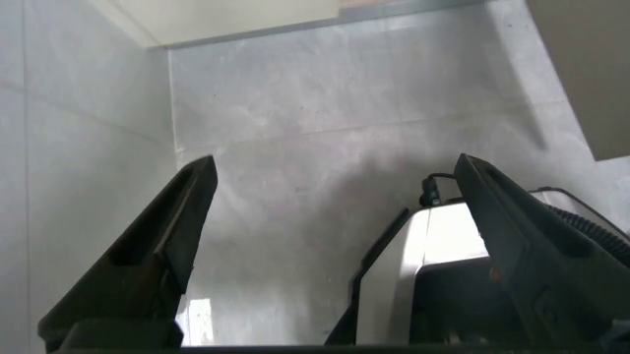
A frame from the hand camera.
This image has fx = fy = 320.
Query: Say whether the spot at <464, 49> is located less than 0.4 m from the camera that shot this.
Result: No
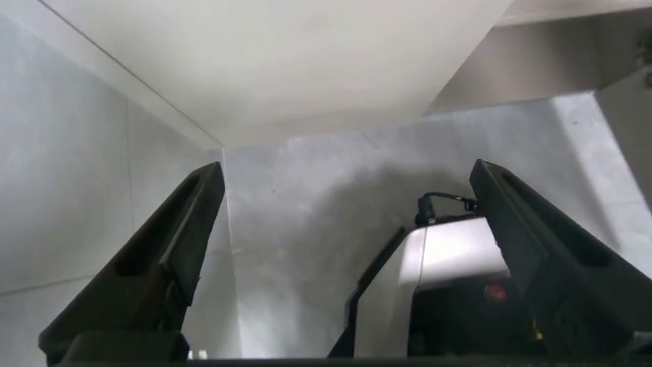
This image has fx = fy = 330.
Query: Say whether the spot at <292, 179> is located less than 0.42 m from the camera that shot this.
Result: No
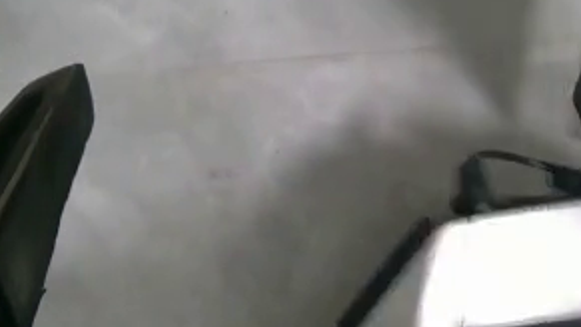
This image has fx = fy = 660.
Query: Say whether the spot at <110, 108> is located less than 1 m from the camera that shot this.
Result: Yes
